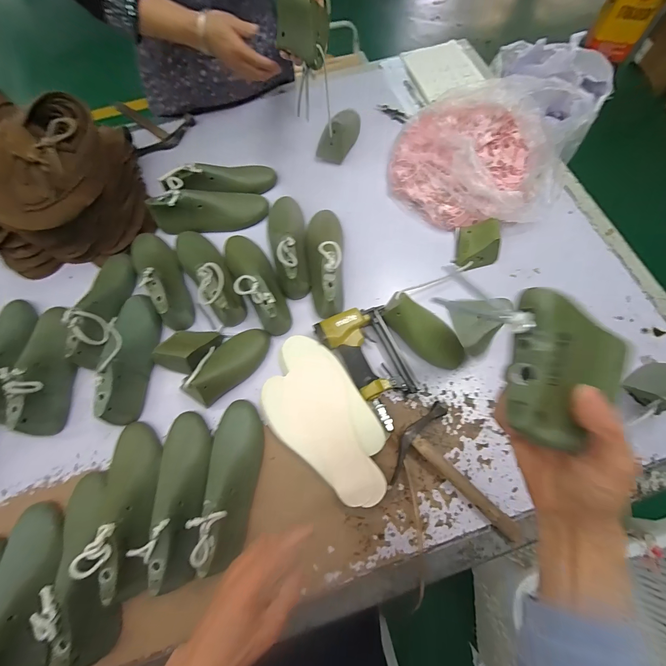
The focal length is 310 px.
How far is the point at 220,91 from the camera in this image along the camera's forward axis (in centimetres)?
75.6

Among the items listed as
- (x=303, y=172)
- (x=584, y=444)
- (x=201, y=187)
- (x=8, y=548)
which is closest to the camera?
(x=584, y=444)

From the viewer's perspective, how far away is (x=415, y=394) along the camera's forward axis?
0.562m

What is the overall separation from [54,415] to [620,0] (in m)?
3.040

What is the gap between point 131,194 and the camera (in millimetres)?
661

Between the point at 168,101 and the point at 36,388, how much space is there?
74.8 cm

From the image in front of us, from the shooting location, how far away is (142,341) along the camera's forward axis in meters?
0.601

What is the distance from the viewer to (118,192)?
63.5 cm

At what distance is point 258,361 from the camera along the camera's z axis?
609 millimetres

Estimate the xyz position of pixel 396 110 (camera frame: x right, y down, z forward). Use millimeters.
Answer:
(167, -579, 805)

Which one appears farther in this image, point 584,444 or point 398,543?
point 398,543

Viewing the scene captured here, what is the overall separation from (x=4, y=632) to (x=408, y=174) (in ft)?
3.308

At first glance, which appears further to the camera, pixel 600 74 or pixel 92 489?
pixel 600 74

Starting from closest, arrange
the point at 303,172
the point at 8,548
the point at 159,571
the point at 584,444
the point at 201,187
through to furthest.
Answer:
1. the point at 584,444
2. the point at 159,571
3. the point at 8,548
4. the point at 201,187
5. the point at 303,172

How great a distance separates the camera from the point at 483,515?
50.1 cm

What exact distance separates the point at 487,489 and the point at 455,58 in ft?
3.495

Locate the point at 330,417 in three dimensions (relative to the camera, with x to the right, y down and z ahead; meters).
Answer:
(-0.005, 0.147, 0.541)

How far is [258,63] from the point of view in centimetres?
60.9

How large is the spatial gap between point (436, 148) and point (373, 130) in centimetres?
17.8

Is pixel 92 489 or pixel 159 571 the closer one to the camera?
pixel 159 571

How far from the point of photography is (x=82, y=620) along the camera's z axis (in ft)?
1.382

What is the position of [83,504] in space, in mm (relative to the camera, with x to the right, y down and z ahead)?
(-409, 280, 505)

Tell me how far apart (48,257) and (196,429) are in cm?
53.4
